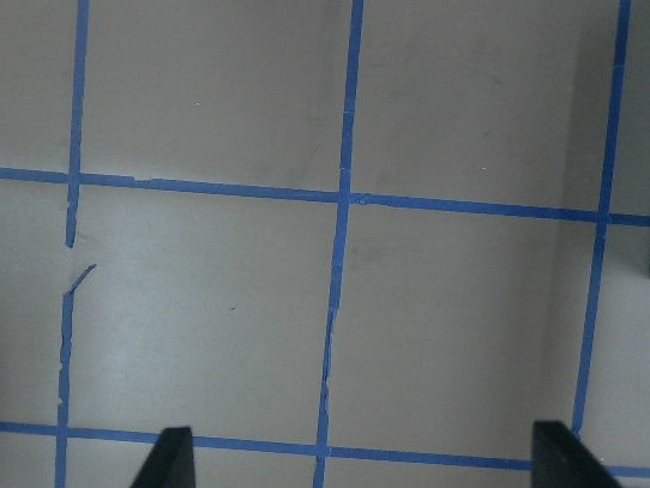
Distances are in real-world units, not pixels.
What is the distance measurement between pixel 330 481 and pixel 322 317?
6.28 inches

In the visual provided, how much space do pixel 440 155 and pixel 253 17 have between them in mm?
208

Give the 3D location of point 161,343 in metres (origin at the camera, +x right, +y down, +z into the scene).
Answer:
(-0.153, 0.093, 0.519)

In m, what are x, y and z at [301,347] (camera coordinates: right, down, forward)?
(-0.022, 0.096, 0.520)

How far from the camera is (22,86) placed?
494 millimetres

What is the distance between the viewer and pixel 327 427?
528mm

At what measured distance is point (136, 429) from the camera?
52.8 centimetres

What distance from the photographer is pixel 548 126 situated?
499mm

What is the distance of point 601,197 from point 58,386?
0.534 m

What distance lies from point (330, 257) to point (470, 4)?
0.848 feet

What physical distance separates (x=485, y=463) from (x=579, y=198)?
264mm

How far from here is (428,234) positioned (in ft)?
1.671

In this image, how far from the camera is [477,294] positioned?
0.515 meters

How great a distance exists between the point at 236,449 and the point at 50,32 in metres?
0.418

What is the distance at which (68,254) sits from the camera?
0.510 metres

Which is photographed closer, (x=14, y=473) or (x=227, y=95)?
(x=227, y=95)

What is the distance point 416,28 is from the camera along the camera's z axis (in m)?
0.490

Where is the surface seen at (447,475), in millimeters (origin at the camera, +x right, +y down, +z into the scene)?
(117, 220, 533)

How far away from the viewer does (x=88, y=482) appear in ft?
1.748

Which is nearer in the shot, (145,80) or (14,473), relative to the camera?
(145,80)
